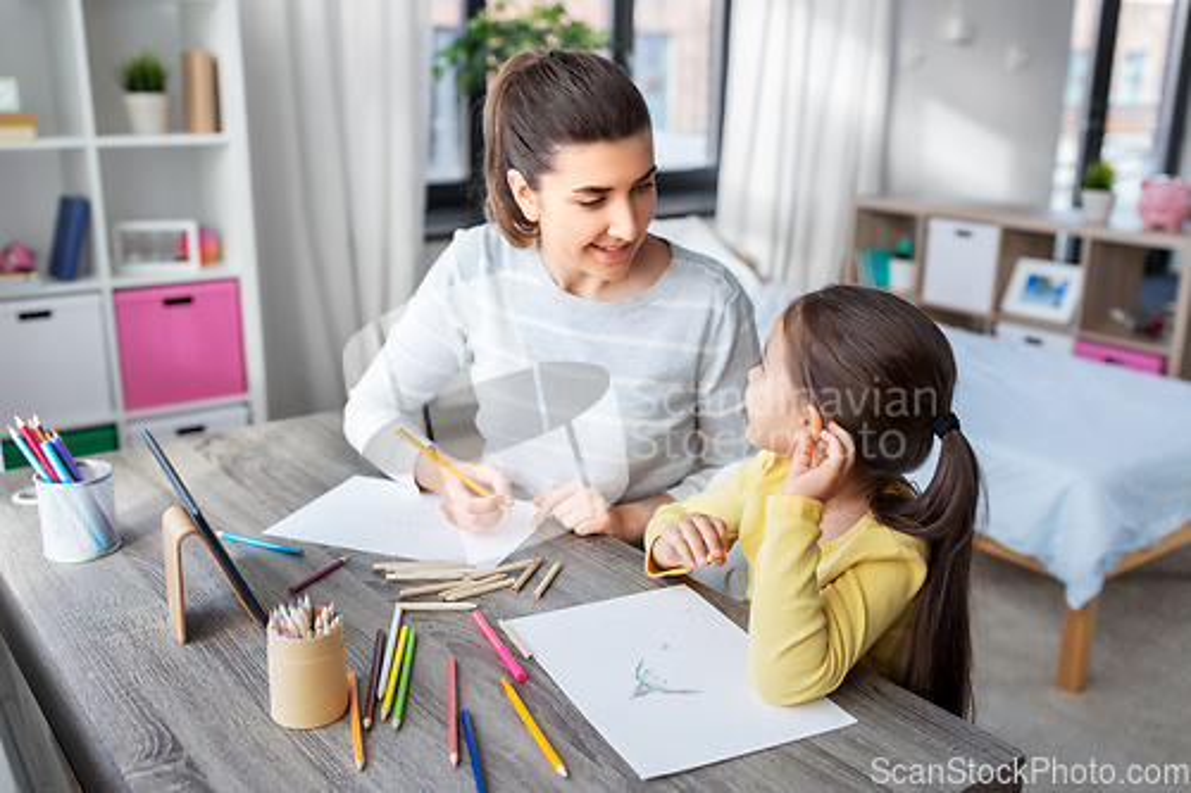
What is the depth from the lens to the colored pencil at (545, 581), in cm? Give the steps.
Edges: (560, 562), (534, 599)
Physical size across the line of sight ≈ 4.7 cm
Size in pixels = √((560 − 534)² + (599 − 562)²) = 45 px
Focal length ≈ 1000 px
Depth = focal length × physical size ÷ size in pixels = 1000 × 4.7 ÷ 45 = 104.4 cm
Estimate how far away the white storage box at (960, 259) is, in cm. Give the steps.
Edges: (964, 220), (954, 309)
Physical size across the line of sight ≈ 31.9 cm
Size in pixels = √((964 − 954)² + (309 − 220)²) = 90 px
Depth = focal length × physical size ÷ size in pixels = 1000 × 31.9 ÷ 90 = 354.4 cm
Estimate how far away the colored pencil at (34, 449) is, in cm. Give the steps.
Edges: (13, 417), (58, 482)
Physical size across the line of sight ≈ 8.6 cm
Size in pixels = √((58 − 13)² + (482 − 417)²) = 79 px
Depth = focal length × physical size ÷ size in pixels = 1000 × 8.6 ÷ 79 = 108.9 cm
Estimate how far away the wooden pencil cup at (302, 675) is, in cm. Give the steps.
Edges: (341, 621), (276, 723)
Physical size across the line of sight ≈ 9.5 cm
Size in pixels = √((341 − 276)² + (723 − 621)²) = 121 px
Depth = focal length × physical size ÷ size in pixels = 1000 × 9.5 ÷ 121 = 78.5 cm
